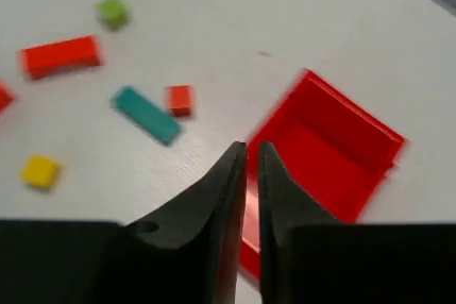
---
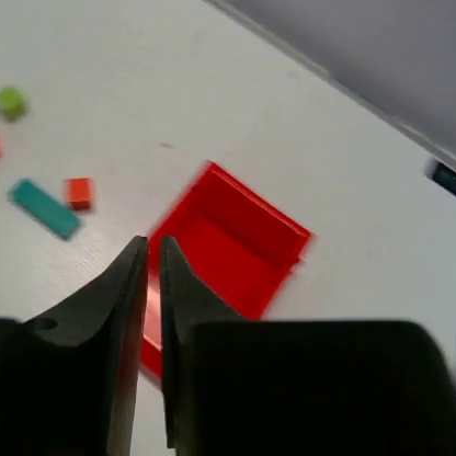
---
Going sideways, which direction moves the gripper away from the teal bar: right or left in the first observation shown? Right.
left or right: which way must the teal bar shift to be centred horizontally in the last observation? Right.
